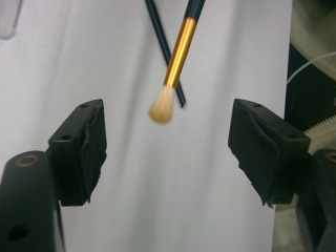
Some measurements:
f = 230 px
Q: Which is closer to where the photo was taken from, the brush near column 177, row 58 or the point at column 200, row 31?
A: The brush near column 177, row 58.
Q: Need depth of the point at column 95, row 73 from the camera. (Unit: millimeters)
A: 200 mm.
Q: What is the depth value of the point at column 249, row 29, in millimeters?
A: 214 mm.
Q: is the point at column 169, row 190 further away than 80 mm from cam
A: Yes.
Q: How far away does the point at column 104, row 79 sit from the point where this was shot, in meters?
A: 0.199 m.
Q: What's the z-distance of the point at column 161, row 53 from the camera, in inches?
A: 8.1 in.
